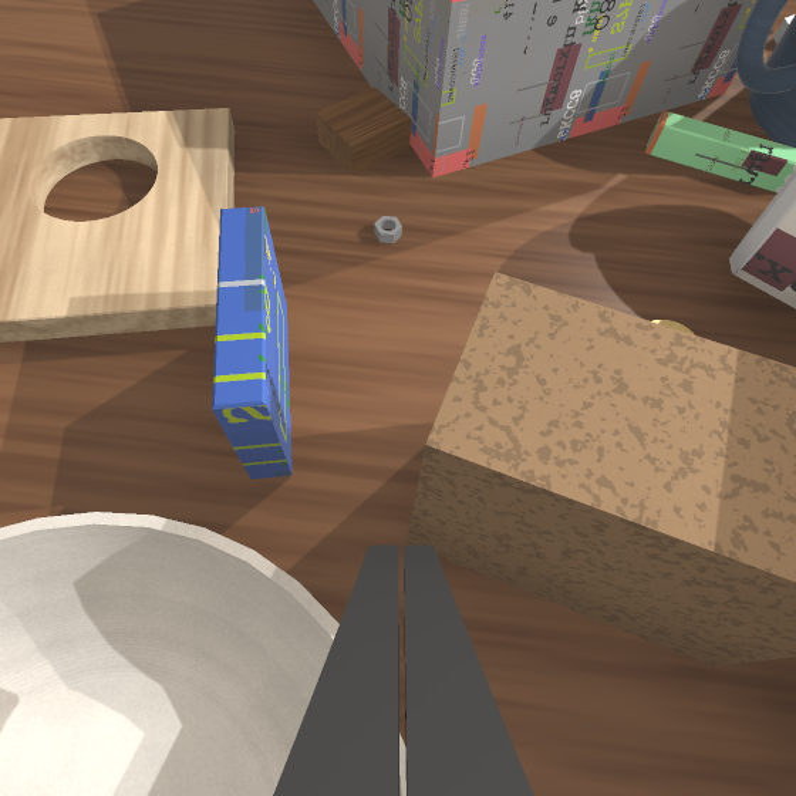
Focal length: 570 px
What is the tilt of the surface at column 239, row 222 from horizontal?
0°.

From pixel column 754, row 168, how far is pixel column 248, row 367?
24 centimeters.

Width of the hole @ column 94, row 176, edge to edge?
5 centimeters.

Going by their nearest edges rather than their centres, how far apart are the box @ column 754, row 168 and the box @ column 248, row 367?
18 centimeters.

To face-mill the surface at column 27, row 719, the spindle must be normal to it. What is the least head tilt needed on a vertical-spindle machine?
0°.

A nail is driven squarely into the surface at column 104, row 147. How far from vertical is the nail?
90°.

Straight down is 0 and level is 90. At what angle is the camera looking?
28°.

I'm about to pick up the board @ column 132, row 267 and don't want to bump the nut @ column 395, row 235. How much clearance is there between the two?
6 centimeters.

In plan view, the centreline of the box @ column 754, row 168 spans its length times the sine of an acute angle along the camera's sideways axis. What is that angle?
70°.

